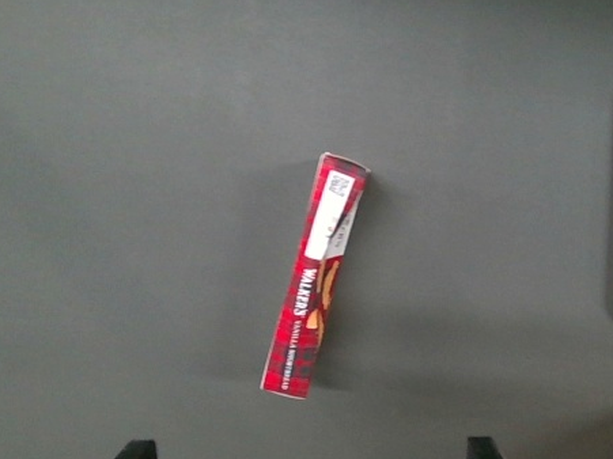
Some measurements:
**Question:** Which of the red cookie box at column 314, row 280 and the spot at column 351, row 378 is the camera farther from?
**Answer:** the spot at column 351, row 378

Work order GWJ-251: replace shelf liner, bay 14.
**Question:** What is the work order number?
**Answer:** GWJ-251

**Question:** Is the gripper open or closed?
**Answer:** Open

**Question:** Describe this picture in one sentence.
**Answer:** A narrow red tartan box of Walkers vanilla shortbread lies on a plain grey surface, with two dark gripper tips just visible at the bottom edge.

**Question:** What is the distance between the camera and the spot at column 462, row 226? No need to be exact.
**Answer:** 523 mm

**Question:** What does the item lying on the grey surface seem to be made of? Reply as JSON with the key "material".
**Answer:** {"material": "cardboard"}

